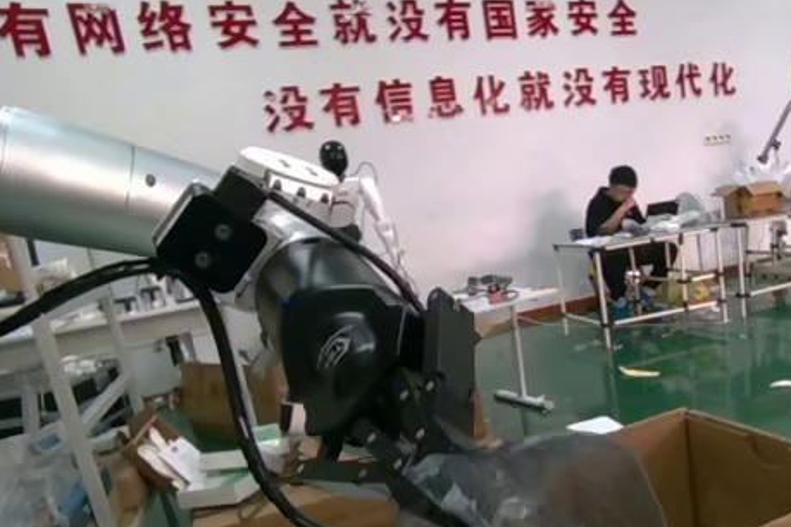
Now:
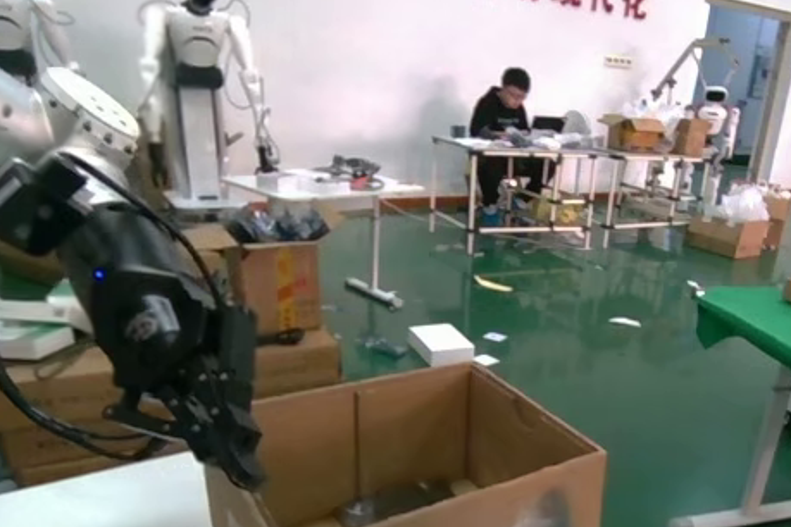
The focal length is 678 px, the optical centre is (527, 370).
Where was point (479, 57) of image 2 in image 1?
[583, 165]
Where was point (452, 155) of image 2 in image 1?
[574, 259]
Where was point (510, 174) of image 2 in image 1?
[634, 265]
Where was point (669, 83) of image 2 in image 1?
[774, 146]
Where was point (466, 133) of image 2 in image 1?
[583, 235]
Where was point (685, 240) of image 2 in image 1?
out of view
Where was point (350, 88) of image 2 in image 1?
[470, 219]
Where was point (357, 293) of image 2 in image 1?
[508, 403]
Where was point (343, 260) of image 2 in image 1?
[489, 377]
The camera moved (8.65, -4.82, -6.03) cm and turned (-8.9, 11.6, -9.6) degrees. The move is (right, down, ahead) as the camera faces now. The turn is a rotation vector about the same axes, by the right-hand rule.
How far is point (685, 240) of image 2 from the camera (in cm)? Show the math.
In image 1: out of view, so can't triangulate
Estimated depth ≈ 527.1 cm
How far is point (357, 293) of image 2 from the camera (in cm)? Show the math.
In image 1: (508, 403)
Lens distortion: small
With the camera's turn undone = (508, 403) rotated by (8.9, -11.6, 9.6) degrees = (371, 281)
Parallax in x = 371 − 357 = 14 px
Pixels from centre = 371 − 527 = -156 px
Depth = (focal length × move right − pixels from centre × move ahead) / parallax = (678 × 8.65 − (-156) × (-6.03)) / 14 = (5864.7 − 940.68) / 14 = 4924.02 / 14 = 351.7 cm
